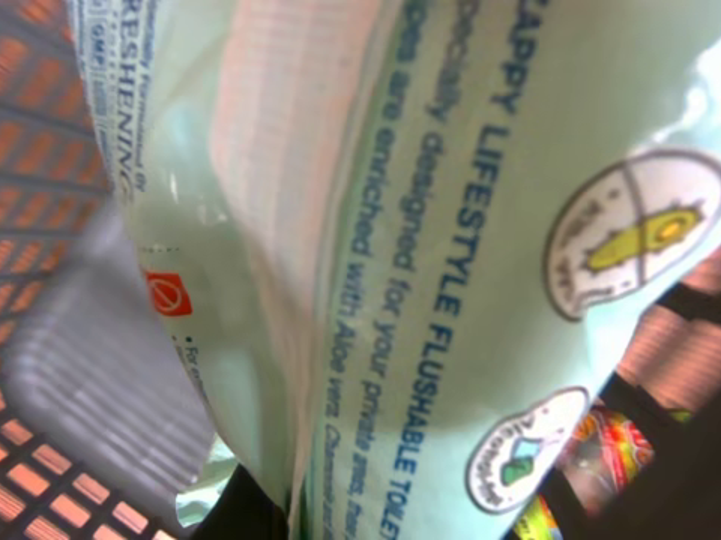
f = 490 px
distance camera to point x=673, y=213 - 5.4 cm
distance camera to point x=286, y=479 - 6.8 cm
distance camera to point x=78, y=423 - 37.3 cm
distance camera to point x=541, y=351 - 5.9 cm
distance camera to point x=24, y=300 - 34.4 cm
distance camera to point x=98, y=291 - 36.8 cm
